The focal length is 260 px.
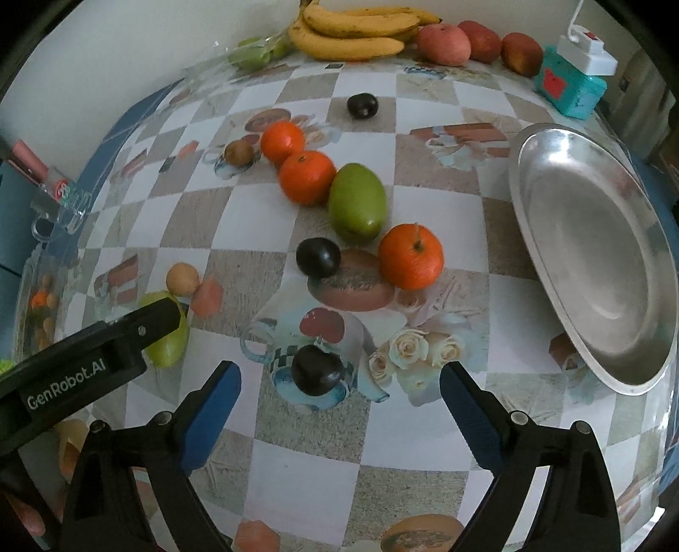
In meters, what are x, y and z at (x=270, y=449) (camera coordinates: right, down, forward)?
(-0.041, 0.096, 0.135)

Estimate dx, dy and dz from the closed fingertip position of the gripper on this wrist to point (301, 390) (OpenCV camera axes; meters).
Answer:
(-0.022, 0.021, 0.014)

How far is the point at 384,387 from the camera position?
138 millimetres

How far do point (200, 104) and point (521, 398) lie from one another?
48.4 centimetres

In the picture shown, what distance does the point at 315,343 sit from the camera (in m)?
0.150

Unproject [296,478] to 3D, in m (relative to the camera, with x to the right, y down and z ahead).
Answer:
(-0.025, 0.113, 0.127)

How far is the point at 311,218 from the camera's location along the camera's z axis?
0.177m

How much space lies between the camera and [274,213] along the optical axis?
184 millimetres

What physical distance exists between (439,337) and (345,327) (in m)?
0.056

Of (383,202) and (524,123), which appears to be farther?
(524,123)

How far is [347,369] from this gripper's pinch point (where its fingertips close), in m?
0.016

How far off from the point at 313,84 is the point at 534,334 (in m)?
0.325

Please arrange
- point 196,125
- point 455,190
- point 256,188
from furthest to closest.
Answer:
point 196,125
point 256,188
point 455,190

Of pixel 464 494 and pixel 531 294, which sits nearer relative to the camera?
pixel 464 494

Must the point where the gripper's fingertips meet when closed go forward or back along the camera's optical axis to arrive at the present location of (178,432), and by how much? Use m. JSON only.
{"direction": "back", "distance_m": 0.072}

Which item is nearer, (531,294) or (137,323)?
(137,323)

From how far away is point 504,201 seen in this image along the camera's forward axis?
159 millimetres

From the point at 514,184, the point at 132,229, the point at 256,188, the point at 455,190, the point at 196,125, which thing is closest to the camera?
the point at 514,184

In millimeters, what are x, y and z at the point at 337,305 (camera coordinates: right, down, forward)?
(-1, 8, 156)

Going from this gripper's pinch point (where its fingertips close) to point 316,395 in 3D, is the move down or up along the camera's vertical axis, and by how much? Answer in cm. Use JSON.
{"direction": "down", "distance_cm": 1.8}

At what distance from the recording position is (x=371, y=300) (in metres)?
0.154

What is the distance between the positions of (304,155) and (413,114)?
0.412 ft

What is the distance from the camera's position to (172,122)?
26.9 cm

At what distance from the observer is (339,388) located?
0.462 ft

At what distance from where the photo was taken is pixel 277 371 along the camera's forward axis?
0.488ft

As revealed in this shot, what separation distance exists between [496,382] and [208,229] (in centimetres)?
23.4

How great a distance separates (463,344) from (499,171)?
0.472 feet
